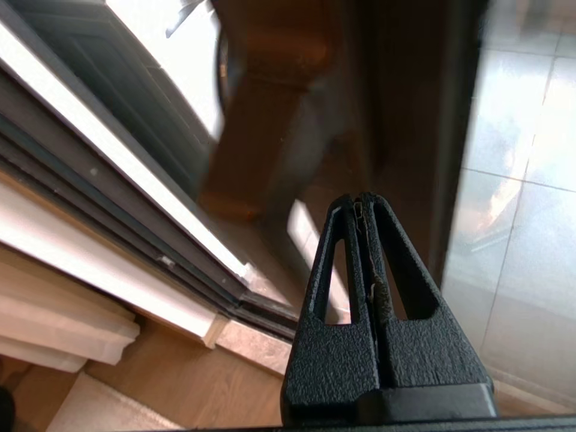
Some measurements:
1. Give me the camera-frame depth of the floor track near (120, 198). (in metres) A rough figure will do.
0.69 metres
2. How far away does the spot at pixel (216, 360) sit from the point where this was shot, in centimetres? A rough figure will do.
122 centimetres
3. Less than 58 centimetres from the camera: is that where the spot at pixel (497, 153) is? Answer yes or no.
no
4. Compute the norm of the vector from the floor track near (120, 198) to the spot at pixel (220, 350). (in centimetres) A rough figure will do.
72 centimetres
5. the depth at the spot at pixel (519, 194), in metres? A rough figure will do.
1.15 metres
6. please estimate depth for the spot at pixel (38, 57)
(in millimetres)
506 millimetres
